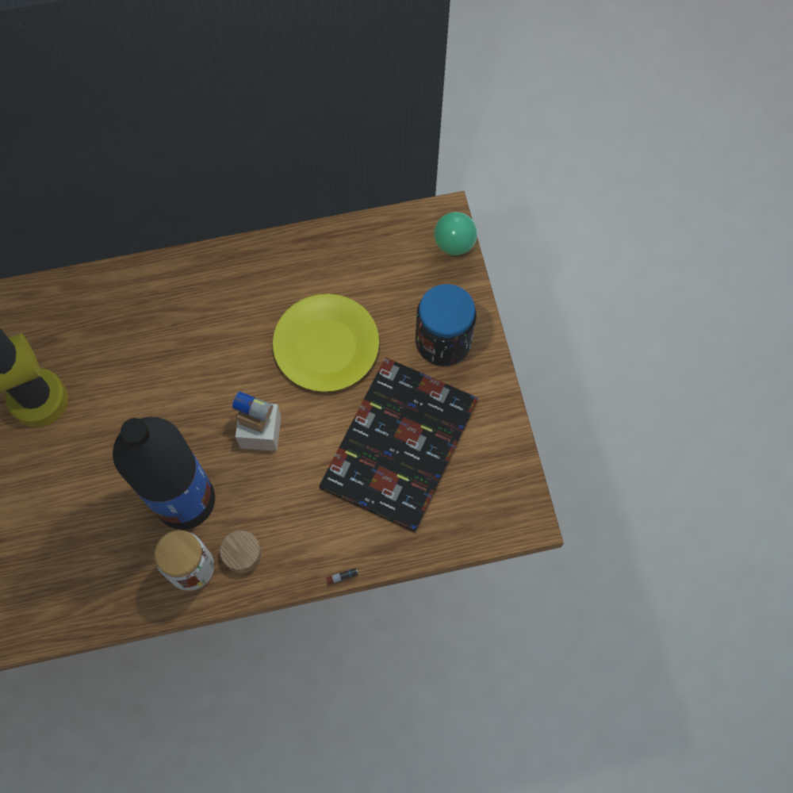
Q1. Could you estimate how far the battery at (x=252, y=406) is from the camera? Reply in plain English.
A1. The depth is 1.40 metres.

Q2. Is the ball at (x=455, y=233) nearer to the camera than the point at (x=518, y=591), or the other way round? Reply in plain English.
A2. Going with the ball at (x=455, y=233).

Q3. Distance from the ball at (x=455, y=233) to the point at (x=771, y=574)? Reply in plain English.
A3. Roughly 1.21 metres in a straight line.

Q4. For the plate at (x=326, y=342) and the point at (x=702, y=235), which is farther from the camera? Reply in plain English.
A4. My answer is the point at (x=702, y=235).

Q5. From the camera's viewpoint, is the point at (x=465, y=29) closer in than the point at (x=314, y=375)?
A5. Nope

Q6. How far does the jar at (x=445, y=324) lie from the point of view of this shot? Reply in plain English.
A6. 1.44 metres from the camera.

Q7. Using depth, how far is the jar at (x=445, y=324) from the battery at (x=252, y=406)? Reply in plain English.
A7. Best guess: 0.29 metres.

